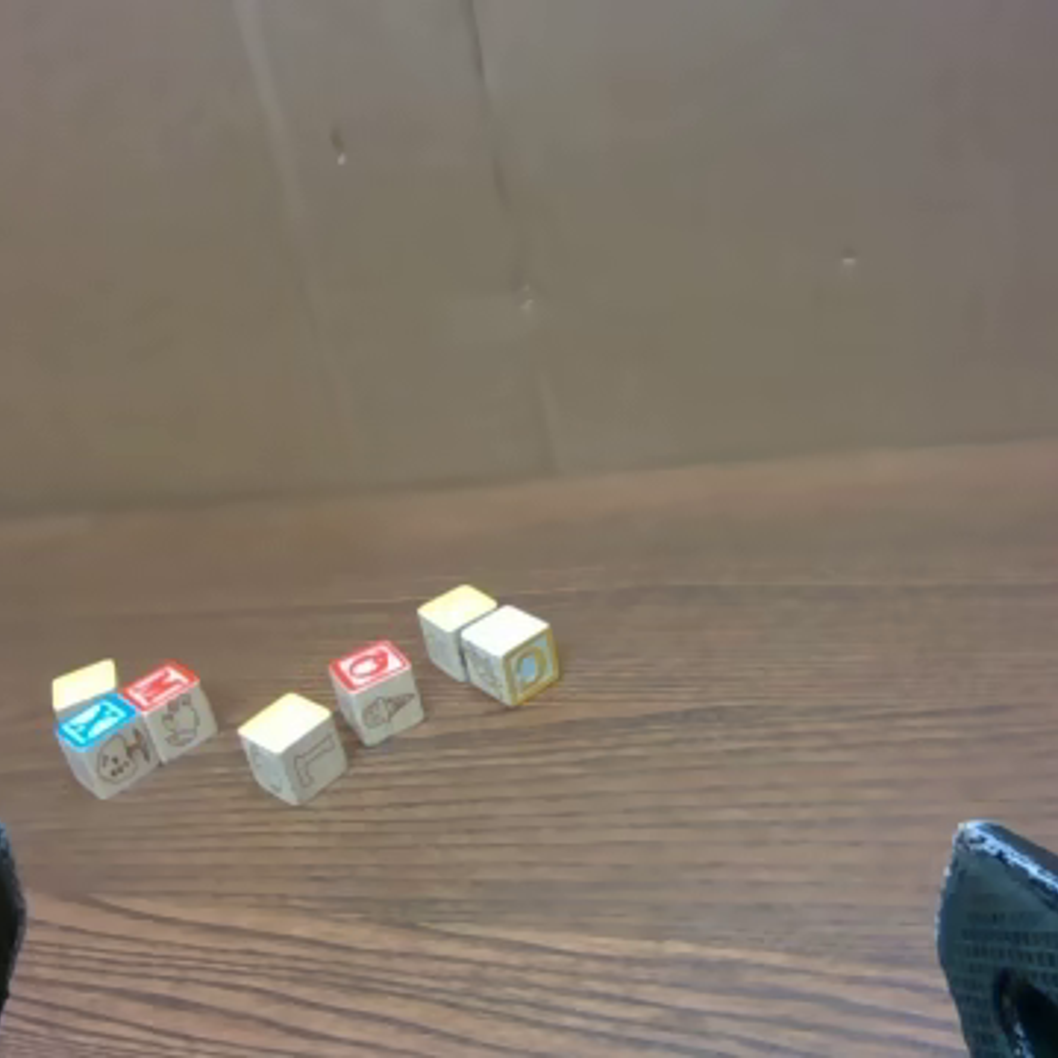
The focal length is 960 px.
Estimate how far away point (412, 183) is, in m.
0.586
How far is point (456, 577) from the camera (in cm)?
54.1
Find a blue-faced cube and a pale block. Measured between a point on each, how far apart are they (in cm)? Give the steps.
Blue-faced cube: at (107, 745), depth ≈ 41.9 cm
Pale block: at (289, 736), depth ≈ 38.9 cm
Offset across the image ≈ 8.7 cm
Depth offset = 41.9 - 38.9 = 3.0 cm
Total distance = √(offset across the image² + depth offset²) = √(8.7² + 3.0²) = 9.2 cm
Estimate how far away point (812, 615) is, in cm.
43.8
